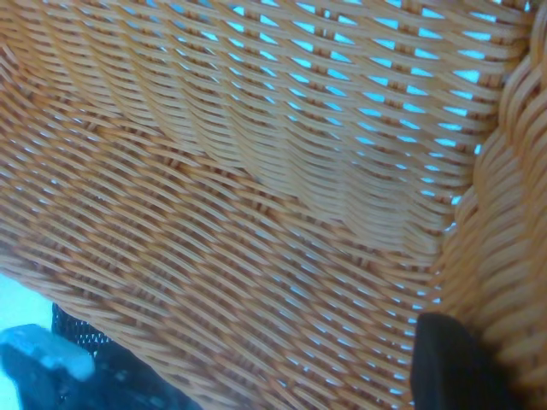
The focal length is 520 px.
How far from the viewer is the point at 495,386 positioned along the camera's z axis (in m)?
0.090

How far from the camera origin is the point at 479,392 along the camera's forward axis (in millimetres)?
88

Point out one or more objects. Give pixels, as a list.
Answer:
- brown basket (256, 213)

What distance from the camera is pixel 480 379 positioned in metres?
0.092
